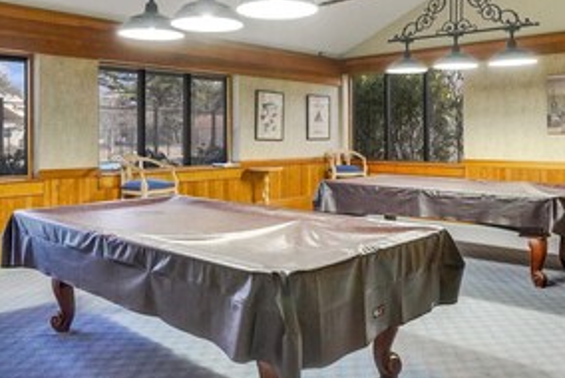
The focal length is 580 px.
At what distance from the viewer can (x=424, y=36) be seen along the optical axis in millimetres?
7639

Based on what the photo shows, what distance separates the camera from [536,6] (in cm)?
719

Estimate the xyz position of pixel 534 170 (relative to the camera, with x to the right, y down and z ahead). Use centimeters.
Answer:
(320, -26, 733)

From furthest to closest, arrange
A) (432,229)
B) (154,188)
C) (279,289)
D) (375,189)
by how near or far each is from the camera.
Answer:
(154,188)
(375,189)
(432,229)
(279,289)

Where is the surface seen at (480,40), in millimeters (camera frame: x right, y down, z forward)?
(2693, -2030, 7712)

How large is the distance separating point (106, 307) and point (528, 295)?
314 cm

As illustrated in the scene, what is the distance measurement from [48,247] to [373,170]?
6.47 metres

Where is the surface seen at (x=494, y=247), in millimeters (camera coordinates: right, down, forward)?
(2240, 604, 6154)

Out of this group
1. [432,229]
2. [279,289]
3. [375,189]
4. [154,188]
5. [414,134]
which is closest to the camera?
[279,289]

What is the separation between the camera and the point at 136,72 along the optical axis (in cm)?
682

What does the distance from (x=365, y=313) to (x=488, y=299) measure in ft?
7.94

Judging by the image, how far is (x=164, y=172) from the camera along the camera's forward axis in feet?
22.2

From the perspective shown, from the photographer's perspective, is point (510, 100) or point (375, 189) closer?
point (375, 189)

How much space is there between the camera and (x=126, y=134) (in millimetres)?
6845

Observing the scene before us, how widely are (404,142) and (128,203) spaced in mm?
5867

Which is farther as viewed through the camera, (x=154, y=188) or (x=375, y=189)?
(x=154, y=188)

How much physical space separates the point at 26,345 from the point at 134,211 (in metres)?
0.99

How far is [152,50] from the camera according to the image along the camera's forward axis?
6.62m

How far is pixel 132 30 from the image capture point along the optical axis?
127 inches

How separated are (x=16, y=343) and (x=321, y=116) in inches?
254

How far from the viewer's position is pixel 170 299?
2.42 metres

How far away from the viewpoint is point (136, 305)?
2.58 metres

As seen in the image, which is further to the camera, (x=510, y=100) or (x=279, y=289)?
(x=510, y=100)
